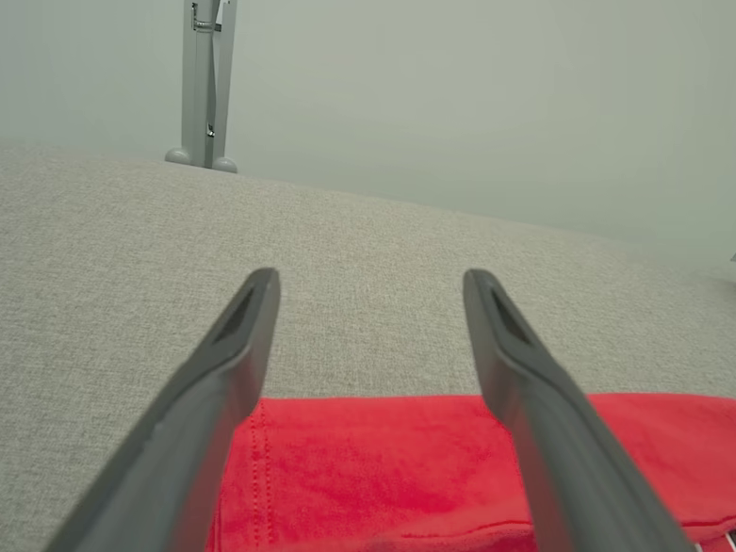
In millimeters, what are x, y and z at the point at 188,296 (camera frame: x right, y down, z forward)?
(-100, 11, 252)

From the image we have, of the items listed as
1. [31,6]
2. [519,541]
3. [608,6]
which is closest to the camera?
[519,541]

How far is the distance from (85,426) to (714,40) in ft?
2.76

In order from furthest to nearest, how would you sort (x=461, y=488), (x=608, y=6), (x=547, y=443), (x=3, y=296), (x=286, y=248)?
1. (x=608, y=6)
2. (x=286, y=248)
3. (x=3, y=296)
4. (x=461, y=488)
5. (x=547, y=443)

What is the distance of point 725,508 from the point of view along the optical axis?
0.20 m

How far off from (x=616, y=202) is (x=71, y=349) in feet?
2.62

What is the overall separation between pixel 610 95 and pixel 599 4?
0.13 meters

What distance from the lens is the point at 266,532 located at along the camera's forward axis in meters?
0.16

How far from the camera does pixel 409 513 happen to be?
17.9 cm

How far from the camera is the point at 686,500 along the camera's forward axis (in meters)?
0.20

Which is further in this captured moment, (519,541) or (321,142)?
(321,142)

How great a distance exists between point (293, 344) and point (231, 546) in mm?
104

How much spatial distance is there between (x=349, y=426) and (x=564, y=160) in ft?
2.17

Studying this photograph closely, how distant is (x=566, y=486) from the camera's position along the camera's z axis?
0.208 ft

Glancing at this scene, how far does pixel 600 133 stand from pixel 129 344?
71.6 centimetres

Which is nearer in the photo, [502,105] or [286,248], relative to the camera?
[286,248]

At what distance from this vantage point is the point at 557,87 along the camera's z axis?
0.66 m

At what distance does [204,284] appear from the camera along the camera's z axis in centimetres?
26.1

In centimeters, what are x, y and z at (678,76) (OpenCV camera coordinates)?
(44.8, -28.9, 65.4)

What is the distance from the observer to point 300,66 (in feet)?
2.05

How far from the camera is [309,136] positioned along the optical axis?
678 mm

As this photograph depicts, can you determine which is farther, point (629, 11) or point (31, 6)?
point (629, 11)

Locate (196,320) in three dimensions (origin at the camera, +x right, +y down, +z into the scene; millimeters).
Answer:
(-90, 23, 238)
